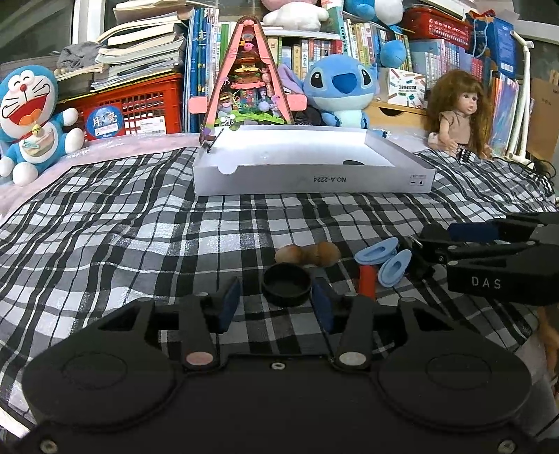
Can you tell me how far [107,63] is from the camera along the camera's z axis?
0.396m

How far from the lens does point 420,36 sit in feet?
1.752

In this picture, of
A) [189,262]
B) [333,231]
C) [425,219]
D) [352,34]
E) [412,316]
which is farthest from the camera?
[352,34]

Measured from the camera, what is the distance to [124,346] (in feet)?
0.186

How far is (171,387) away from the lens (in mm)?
46

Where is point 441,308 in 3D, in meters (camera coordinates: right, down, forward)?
(0.118, 0.064, 0.154)

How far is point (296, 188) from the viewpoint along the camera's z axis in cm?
28.2

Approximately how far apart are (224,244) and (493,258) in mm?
196

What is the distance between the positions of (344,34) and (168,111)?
457 millimetres

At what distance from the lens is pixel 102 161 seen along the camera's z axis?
38.7 centimetres

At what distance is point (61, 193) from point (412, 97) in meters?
0.778

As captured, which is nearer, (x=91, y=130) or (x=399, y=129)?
(x=91, y=130)

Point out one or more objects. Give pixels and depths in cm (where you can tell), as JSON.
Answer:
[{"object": "pink A-frame miniature house", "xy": [249, 80], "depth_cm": 43.1}, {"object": "black-and-white checked cloth", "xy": [139, 224], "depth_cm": 22.6}, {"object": "Doraemon plush", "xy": [29, 119]}, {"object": "red crate", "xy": [139, 108], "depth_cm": 47.9}, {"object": "black round cap", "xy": [286, 284], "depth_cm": 16.6}]

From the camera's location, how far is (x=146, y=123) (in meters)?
0.498

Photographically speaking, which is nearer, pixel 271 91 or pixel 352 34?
pixel 271 91

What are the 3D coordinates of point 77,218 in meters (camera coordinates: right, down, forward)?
(-0.224, -0.001, 0.229)

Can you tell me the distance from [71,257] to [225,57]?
38.9 cm

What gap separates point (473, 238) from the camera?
0.624ft
